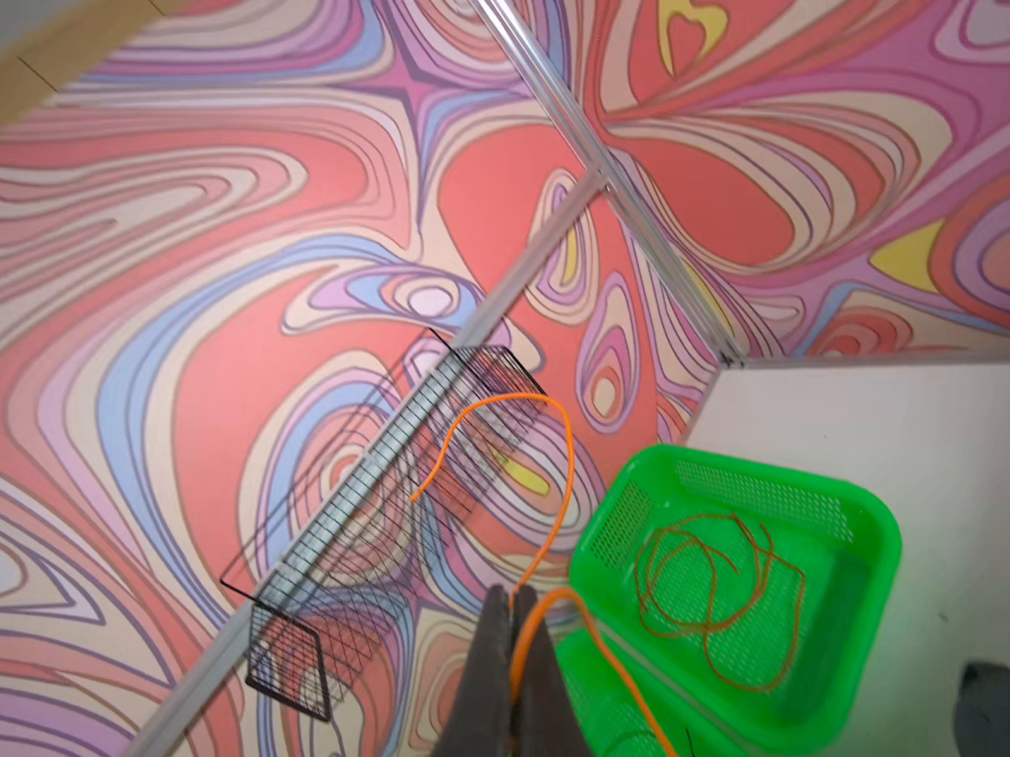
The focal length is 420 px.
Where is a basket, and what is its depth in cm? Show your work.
Pixel: (834, 532)
Edge pixels: (581, 540), (873, 638)
Span in the image = sqrt((873 - 581)^2 + (638 - 540)^2) = 308 px
True span ≈ 37.1 cm
Depth = focal length * true span / span in the image = 420 * 37.1 / 308 = 50.6 cm
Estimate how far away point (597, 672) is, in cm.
58.6
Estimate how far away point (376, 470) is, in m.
0.55
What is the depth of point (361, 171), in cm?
58.6
